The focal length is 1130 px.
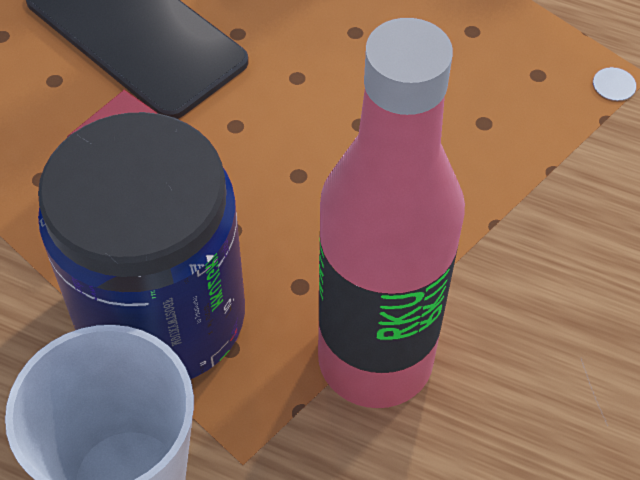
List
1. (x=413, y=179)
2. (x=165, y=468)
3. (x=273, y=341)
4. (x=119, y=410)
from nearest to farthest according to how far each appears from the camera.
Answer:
1. (x=413, y=179)
2. (x=165, y=468)
3. (x=119, y=410)
4. (x=273, y=341)

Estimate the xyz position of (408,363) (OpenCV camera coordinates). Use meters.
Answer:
(0.042, 0.058, 0.530)

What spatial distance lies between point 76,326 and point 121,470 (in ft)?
0.240

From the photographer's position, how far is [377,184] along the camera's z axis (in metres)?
0.429

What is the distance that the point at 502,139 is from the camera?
66.0 cm

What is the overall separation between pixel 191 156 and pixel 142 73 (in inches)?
7.50

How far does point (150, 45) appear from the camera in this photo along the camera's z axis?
68.7 cm

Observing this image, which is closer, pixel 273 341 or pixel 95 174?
pixel 95 174

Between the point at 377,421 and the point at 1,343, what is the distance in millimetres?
199

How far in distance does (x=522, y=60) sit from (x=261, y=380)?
26.7 centimetres

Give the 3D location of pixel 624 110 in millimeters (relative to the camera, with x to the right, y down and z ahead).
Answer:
(182, -77, 673)

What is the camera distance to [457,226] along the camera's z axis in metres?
0.458

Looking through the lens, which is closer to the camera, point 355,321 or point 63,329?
point 355,321

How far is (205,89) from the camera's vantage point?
66.9 cm

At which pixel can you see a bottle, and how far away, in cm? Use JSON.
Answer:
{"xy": [390, 224], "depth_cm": 43.9}

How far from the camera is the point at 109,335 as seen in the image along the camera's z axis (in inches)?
19.42

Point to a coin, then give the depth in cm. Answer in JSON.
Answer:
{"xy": [614, 84], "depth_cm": 68.1}

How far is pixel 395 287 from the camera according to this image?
1.529ft

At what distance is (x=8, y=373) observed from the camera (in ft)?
1.890
